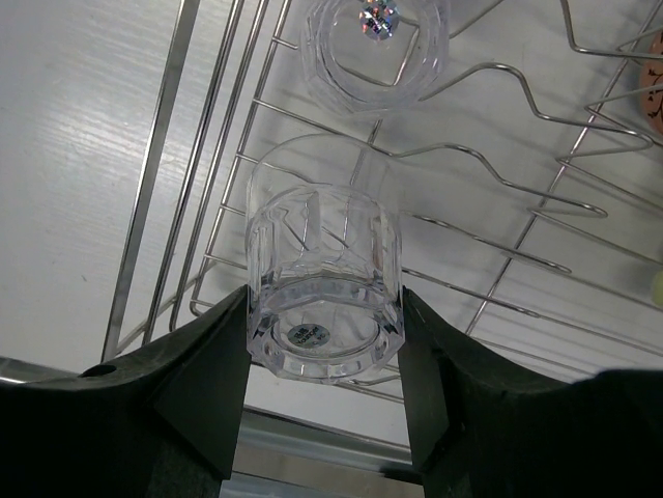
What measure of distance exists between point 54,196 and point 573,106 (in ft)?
1.031

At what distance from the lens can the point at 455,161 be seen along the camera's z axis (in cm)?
25.0

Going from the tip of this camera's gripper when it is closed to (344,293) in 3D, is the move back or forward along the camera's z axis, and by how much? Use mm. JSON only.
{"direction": "back", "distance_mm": 29}

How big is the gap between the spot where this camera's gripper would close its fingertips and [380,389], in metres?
0.193

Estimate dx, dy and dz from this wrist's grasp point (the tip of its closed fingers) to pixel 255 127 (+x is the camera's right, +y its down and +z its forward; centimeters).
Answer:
(-4.3, -8.7, 8.3)

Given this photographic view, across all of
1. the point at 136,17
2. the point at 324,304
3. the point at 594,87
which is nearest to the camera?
the point at 324,304

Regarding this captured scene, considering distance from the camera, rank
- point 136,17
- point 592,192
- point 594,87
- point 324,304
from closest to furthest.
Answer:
point 324,304, point 136,17, point 594,87, point 592,192

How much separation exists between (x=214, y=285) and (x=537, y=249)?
219 mm

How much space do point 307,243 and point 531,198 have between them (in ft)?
0.642

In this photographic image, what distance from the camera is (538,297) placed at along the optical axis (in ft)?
0.960

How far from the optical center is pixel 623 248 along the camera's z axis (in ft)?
0.922

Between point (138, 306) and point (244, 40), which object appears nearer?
point (244, 40)

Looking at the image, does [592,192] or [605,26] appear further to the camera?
[592,192]

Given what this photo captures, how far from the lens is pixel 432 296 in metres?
0.286

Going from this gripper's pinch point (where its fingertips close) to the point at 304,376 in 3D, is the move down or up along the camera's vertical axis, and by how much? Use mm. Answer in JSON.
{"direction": "down", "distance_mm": 24}

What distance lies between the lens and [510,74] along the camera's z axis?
0.233 m

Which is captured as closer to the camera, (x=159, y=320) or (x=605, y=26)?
(x=605, y=26)

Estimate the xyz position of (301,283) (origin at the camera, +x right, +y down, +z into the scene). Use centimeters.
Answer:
(-1.1, 1.1, 11.9)

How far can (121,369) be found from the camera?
2.96 inches

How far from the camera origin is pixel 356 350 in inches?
5.12

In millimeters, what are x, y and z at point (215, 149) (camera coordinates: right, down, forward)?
(-70, -55, 231)

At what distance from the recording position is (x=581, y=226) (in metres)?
0.274

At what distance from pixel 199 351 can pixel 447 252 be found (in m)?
0.211

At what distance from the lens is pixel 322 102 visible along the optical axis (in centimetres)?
22.9

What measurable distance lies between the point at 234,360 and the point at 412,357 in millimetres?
51

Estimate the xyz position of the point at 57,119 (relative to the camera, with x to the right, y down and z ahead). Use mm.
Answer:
(-156, -70, 222)

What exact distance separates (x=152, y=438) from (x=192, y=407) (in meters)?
0.017
